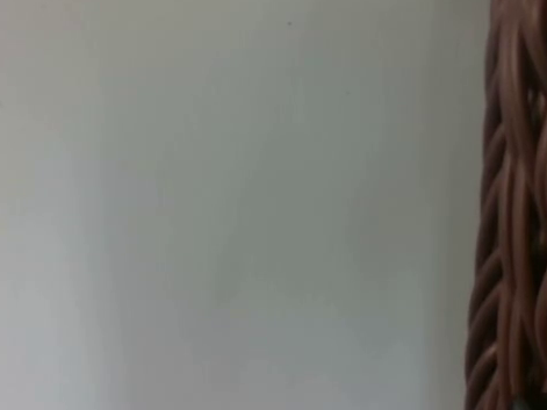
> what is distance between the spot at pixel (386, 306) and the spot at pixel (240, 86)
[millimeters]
94 millimeters.
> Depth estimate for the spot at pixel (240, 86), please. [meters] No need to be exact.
0.22 meters.
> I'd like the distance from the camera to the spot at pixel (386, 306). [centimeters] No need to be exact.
25 centimeters.
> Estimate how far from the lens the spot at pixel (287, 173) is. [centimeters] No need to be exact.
23 centimeters.
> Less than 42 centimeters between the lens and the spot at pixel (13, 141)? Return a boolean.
True
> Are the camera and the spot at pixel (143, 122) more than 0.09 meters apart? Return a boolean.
True
